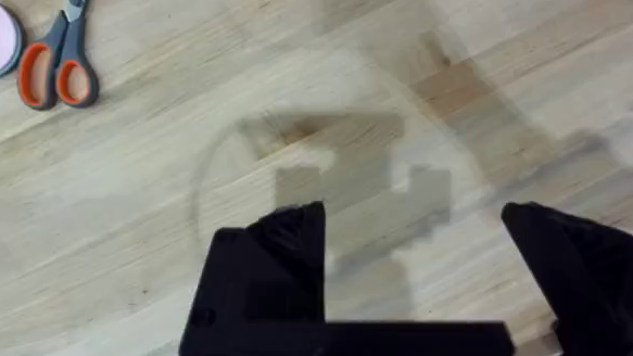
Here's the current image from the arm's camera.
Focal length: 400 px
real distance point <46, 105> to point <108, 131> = 6.5 centimetres
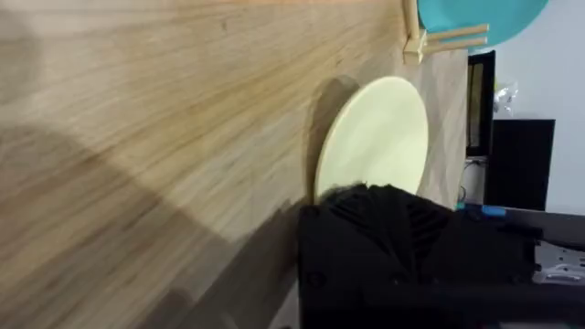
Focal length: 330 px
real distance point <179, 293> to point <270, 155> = 6.6 centimetres
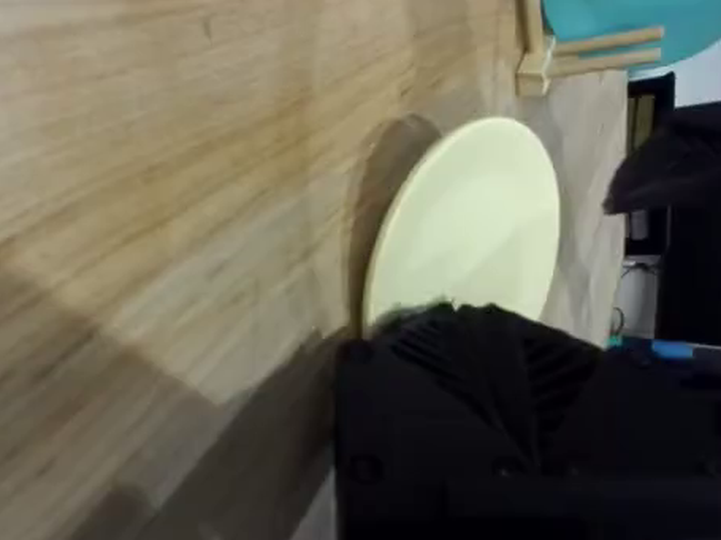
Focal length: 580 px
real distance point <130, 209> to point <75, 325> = 2.3 centimetres
